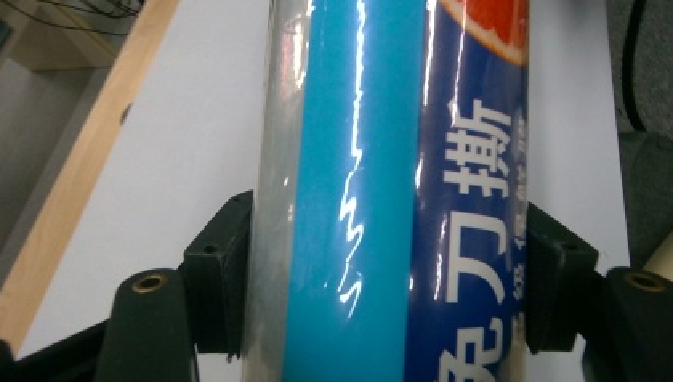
[request] How far is the point at [297, 103] from where the picture was taken?
Options: 6 cm | 4 cm
[reply] 6 cm
[request] How far is the point at [590, 249] from where the picture was taken?
Options: 4 cm | 12 cm | 2 cm | 7 cm
[reply] 7 cm
[request] How far is the point at [124, 270] from where the picture was taken?
Options: 52 cm | 34 cm
[reply] 34 cm
[request] How far is the point at [273, 159] from where the picture was taken?
Options: 2 cm | 4 cm | 13 cm | 7 cm
[reply] 7 cm
[request] How far is the point at [140, 246] from where the picture was taken?
Options: 67 cm | 34 cm | 18 cm | 9 cm
[reply] 34 cm
[request] How far is the point at [223, 39] from where the picture was taken?
Options: 43 cm | 170 cm | 339 cm | 85 cm
[reply] 43 cm
[request] Let me check the distance from the point at [590, 249] to the point at [124, 270].
Options: 163 cm | 38 cm | 339 cm | 79 cm
[reply] 38 cm
